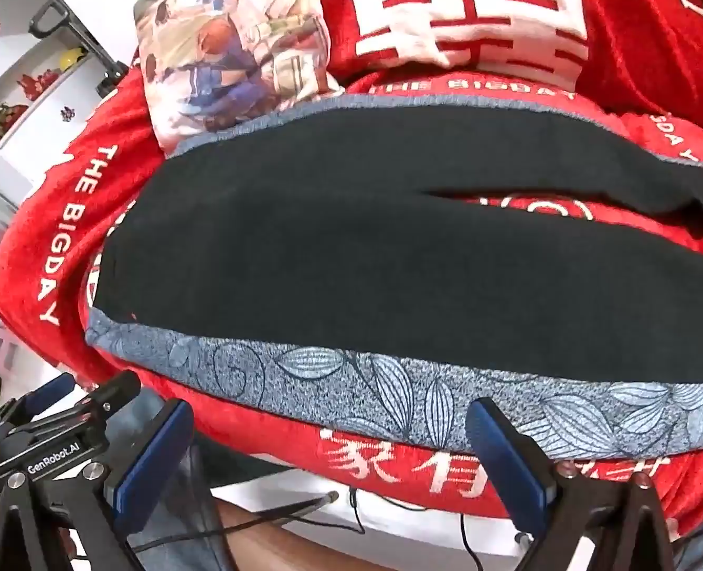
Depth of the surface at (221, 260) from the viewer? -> Around 25.7 centimeters.
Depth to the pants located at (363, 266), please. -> Around 21.1 centimeters.
